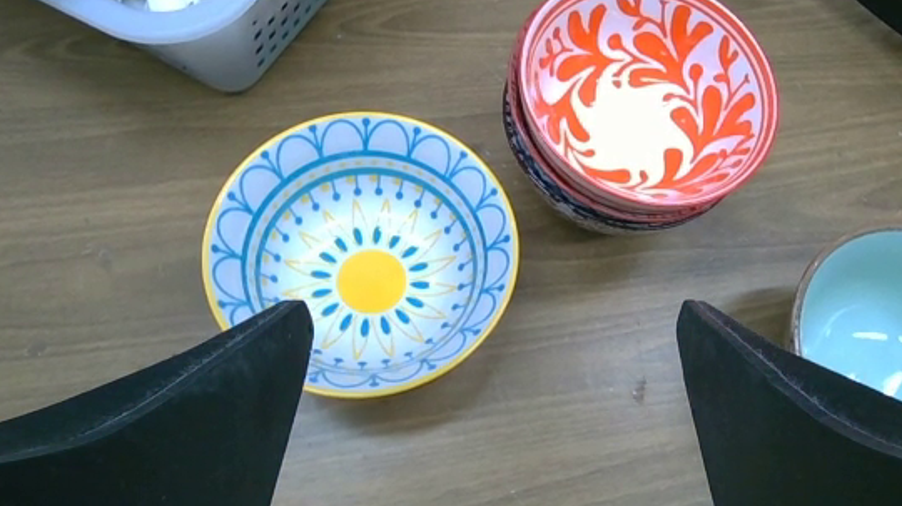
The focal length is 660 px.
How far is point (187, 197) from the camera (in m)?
0.33
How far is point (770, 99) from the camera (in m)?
0.28
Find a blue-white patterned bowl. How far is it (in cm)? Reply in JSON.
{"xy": [366, 216], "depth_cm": 30.8}
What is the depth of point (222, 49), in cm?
29.5
